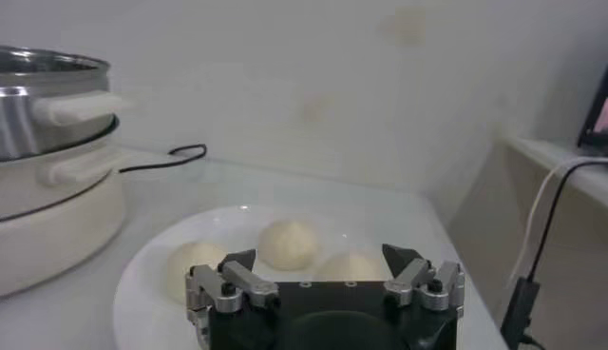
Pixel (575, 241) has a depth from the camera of 66 cm.
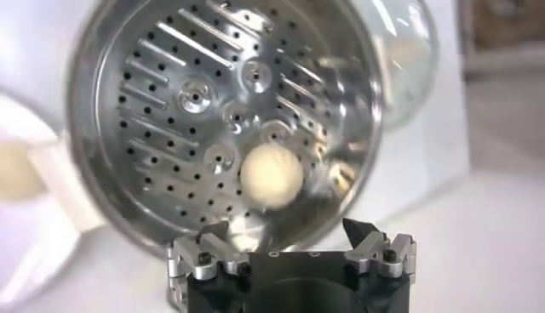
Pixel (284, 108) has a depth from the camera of 34 cm.
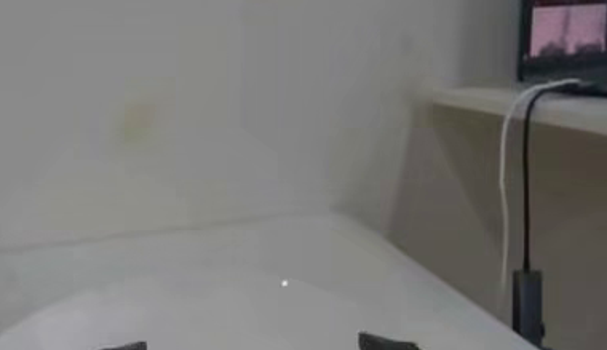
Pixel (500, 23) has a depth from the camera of 79 cm.
